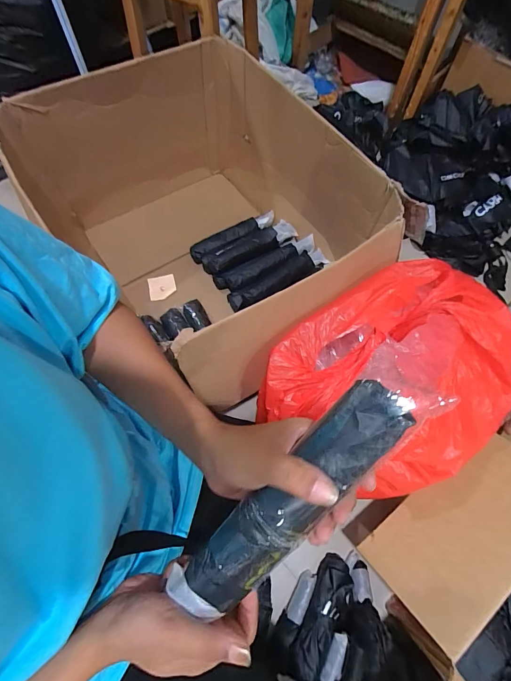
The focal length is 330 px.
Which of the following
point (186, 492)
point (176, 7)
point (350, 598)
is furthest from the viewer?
point (176, 7)

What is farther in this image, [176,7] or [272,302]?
[176,7]

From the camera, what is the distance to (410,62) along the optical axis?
3.401 ft

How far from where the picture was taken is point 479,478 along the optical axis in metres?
0.594

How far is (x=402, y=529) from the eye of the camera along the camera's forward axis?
1.883 ft

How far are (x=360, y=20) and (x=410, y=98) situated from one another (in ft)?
1.409

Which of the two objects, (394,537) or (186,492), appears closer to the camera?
(186,492)

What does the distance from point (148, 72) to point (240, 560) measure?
3.248 feet

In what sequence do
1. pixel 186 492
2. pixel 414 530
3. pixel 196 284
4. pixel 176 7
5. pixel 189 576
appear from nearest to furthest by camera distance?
pixel 189 576
pixel 186 492
pixel 414 530
pixel 196 284
pixel 176 7

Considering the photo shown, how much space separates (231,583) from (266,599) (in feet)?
1.543

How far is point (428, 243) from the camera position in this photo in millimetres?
997

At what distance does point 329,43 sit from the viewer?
50.85 inches

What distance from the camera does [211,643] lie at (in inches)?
10.50

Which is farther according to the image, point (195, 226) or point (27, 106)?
point (195, 226)

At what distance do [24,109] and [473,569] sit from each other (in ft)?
3.825

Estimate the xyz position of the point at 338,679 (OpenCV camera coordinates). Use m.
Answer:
(0.146, 0.589, 0.564)

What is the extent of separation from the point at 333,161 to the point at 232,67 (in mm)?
363

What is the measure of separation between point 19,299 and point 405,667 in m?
0.810

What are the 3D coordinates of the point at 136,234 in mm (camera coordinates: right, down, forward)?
(-398, -361, 1136)

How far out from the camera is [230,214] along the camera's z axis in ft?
3.851

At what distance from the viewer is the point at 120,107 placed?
32.02 inches

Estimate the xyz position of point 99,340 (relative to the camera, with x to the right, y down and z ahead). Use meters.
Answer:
(-0.175, 0.000, 0.381)

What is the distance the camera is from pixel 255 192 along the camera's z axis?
1.093 meters
